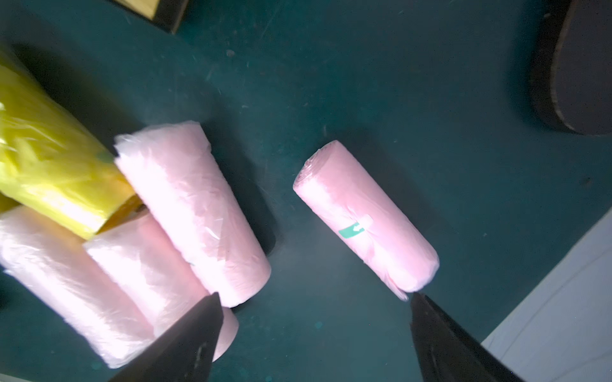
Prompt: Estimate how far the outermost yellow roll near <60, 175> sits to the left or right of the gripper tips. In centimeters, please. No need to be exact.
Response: Left 16 cm

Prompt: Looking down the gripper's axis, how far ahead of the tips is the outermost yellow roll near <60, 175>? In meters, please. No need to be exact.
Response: 0.06 m

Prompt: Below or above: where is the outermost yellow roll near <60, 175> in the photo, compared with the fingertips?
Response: Above

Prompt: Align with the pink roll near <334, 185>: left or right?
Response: Right

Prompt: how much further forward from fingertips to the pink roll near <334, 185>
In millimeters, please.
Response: 82 mm

